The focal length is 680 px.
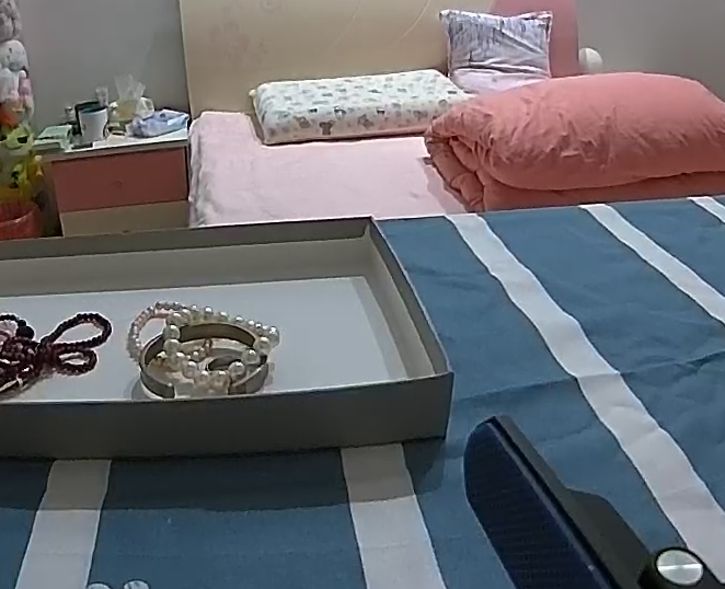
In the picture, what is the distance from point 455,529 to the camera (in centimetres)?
25.8

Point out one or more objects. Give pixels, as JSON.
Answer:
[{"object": "metal bangle", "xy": [164, 388]}]

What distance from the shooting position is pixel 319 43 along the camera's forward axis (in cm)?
221.3

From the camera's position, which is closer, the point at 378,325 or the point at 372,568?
the point at 372,568

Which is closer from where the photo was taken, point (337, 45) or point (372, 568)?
point (372, 568)

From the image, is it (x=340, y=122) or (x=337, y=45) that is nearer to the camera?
(x=340, y=122)

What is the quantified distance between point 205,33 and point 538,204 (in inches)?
54.07

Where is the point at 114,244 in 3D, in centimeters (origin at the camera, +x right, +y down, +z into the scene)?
(-17.3, -3.4, 45.0)

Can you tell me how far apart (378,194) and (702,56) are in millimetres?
2050

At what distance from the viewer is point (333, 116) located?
6.268 ft

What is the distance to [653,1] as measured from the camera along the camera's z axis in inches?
97.94

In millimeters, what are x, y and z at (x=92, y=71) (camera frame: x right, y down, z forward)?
(-926, -784, 2141)

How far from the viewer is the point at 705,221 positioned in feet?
1.829

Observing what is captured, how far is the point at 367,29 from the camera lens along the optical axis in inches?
87.59

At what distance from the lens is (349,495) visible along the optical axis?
0.901 ft

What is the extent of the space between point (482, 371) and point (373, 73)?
2.092 m

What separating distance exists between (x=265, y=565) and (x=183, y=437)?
73mm

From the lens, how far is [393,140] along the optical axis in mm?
1925
